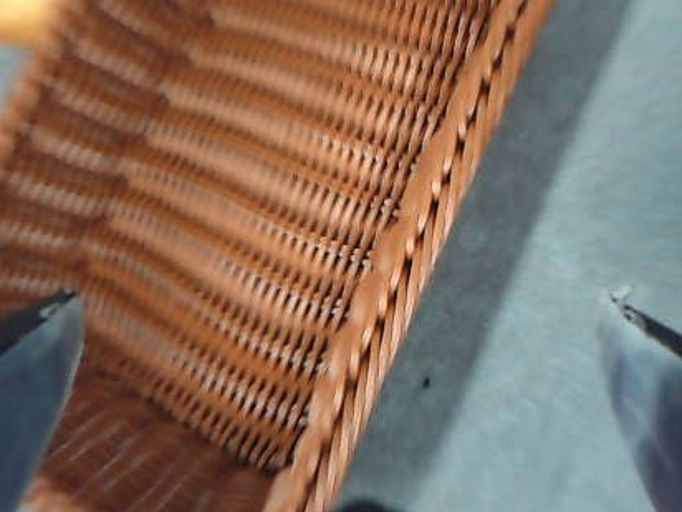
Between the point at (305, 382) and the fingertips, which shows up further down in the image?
the point at (305, 382)
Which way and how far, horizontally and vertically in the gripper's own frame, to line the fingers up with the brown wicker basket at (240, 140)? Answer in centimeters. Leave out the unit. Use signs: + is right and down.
-5.1, 3.7
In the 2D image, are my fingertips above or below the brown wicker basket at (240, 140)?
below
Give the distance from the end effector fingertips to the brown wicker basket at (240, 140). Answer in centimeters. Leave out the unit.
21.0
